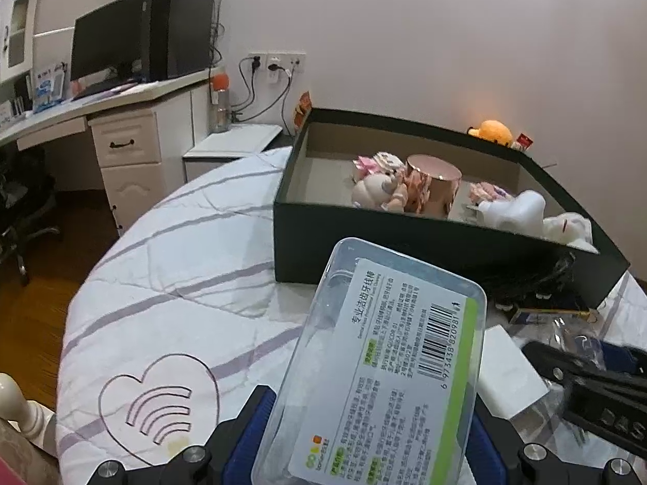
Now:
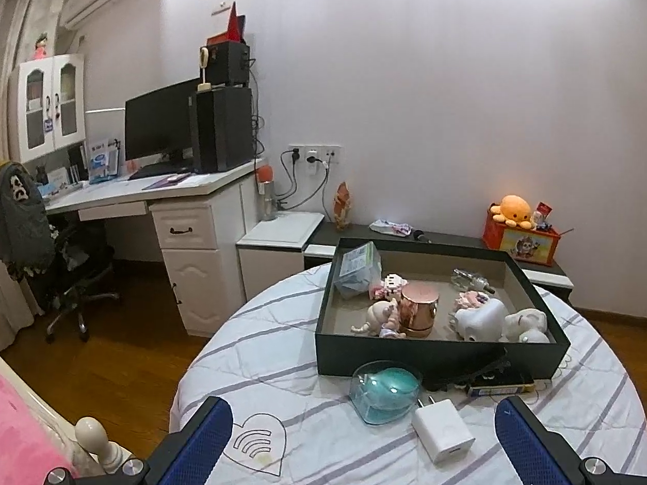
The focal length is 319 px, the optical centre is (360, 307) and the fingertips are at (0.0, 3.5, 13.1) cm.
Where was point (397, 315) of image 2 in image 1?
[404, 193]
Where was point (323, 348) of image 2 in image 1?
[287, 229]
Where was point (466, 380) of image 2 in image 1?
[514, 296]
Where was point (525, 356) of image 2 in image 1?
[585, 270]
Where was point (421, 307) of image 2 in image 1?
[434, 190]
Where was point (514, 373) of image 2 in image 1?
[569, 294]
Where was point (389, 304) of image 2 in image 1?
[390, 177]
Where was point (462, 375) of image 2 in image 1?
[507, 288]
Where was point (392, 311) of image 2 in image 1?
[398, 185]
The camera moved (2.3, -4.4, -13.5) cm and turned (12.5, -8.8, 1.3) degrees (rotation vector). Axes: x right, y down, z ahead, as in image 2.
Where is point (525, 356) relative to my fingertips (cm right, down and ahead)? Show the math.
Same point in image 1: (585, 270)
Lens distortion: too large to triangulate
Estimated depth ≈ 30.5 cm
Right of the camera ≈ 17.6 cm
Down from the camera ≈ 5.2 cm
From the fingertips = (right, down, depth) − fingertips = (17.6, 5.2, 30.5) − (0.0, 3.5, 13.1) = (17.6, 1.7, 17.4) cm
If I closed now, would that point be between the fingertips? no
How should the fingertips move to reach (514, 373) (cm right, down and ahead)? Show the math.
Same point in image 1: (569, 294)
Lens distortion: too large to triangulate
Estimated depth ≈ 31.9 cm
Right of the camera ≈ 17.1 cm
Down from the camera ≈ 7.4 cm
From the fingertips = (right, down, depth) − fingertips = (17.1, 7.4, 31.9) − (0.0, 3.5, 13.1) = (17.1, 3.9, 18.8) cm
If I closed now, would that point be between the fingertips? no
